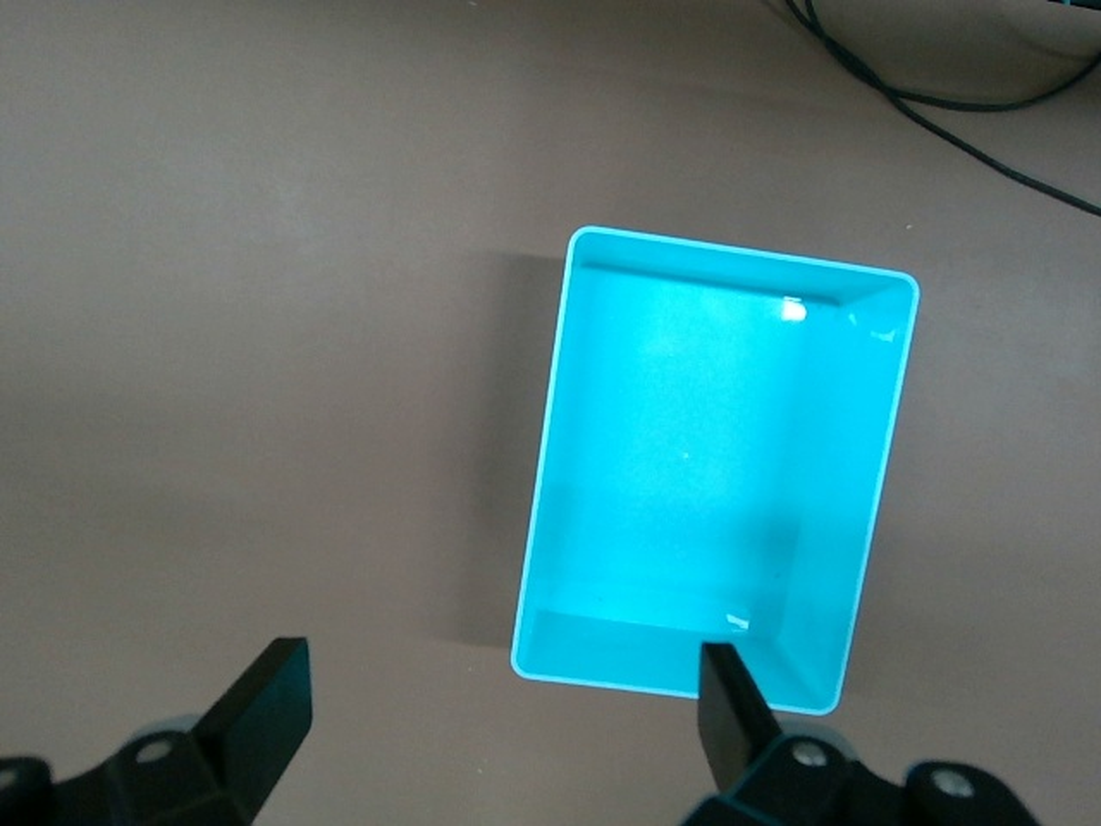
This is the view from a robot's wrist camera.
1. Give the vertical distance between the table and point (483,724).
Around 0 millimeters.
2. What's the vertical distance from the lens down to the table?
Around 556 millimeters.
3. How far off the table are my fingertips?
Around 399 millimeters.
